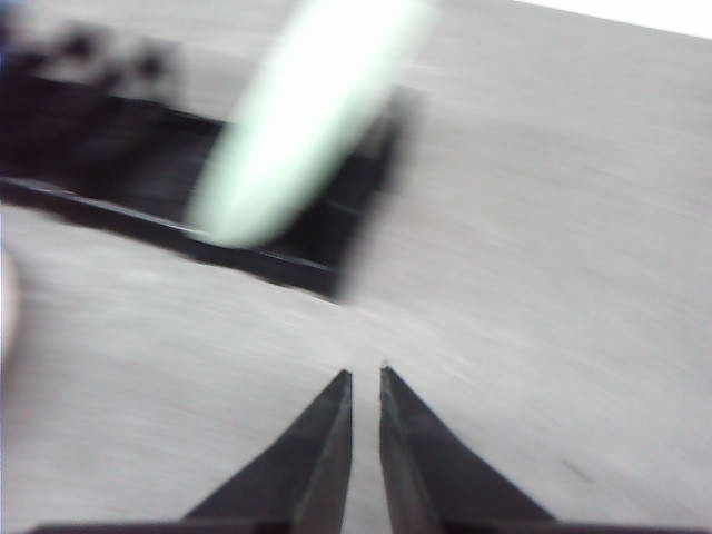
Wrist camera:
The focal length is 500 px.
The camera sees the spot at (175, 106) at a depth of 16.1in.
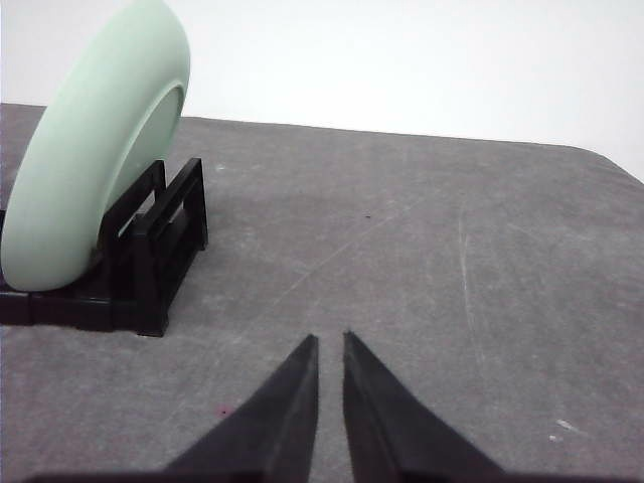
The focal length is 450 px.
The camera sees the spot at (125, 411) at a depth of 9.6in.
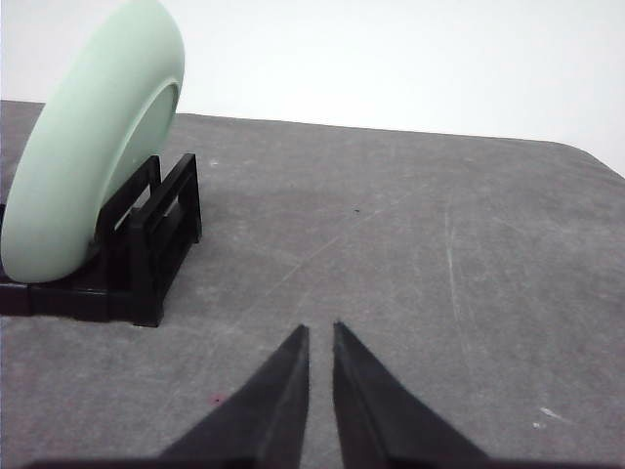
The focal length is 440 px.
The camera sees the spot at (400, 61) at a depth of 25.8in.
